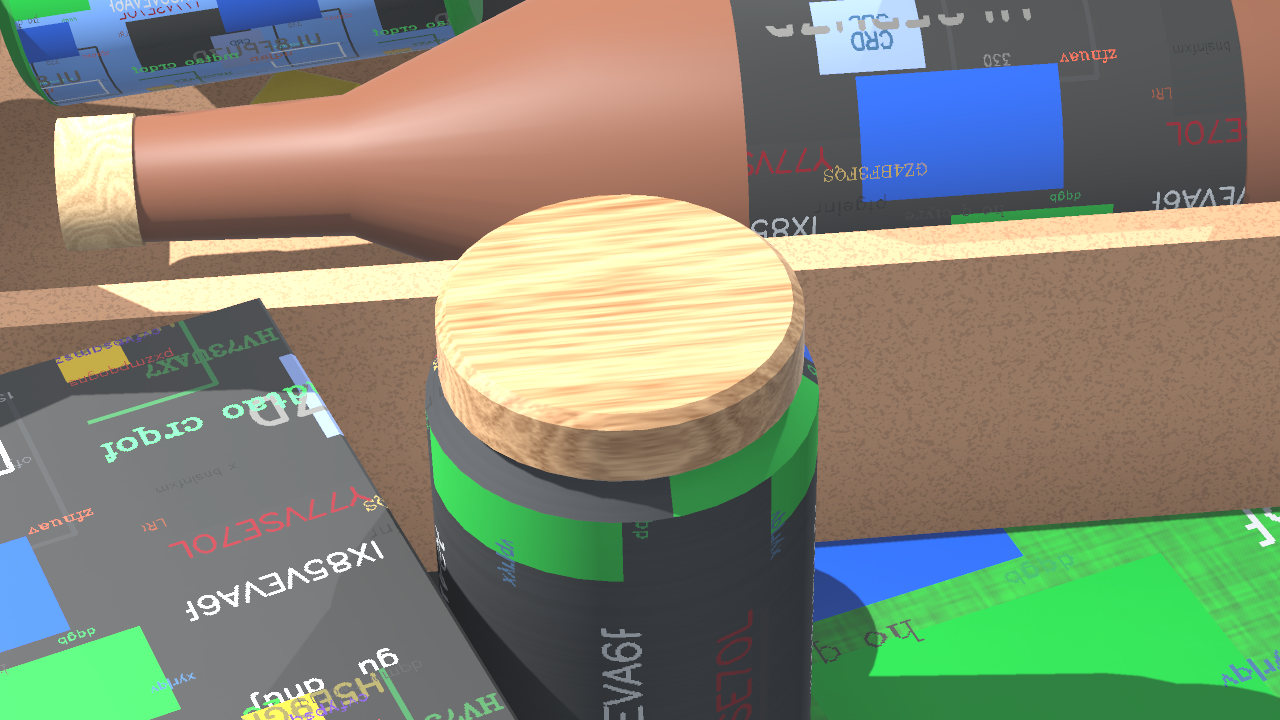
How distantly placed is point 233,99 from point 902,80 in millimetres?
198

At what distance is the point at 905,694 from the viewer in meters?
0.650

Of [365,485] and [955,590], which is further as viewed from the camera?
[955,590]

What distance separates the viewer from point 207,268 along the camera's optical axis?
0.756 metres

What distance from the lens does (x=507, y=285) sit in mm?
549

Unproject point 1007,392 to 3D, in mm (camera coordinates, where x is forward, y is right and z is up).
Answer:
(662, 76, -7)

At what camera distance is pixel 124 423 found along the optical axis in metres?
0.582

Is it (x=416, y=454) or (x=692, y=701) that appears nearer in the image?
(x=692, y=701)

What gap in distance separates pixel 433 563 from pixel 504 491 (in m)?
0.144

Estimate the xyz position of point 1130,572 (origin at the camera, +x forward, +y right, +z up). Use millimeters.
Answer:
(676, 104, -45)

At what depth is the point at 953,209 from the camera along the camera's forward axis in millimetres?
699

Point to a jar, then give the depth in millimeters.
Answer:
(628, 464), 527 millimeters

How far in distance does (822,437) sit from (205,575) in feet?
0.531

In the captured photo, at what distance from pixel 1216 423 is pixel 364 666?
0.221 meters

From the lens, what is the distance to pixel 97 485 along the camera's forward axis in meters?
0.570

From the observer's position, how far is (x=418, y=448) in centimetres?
65.7

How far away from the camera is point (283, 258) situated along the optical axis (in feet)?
2.487
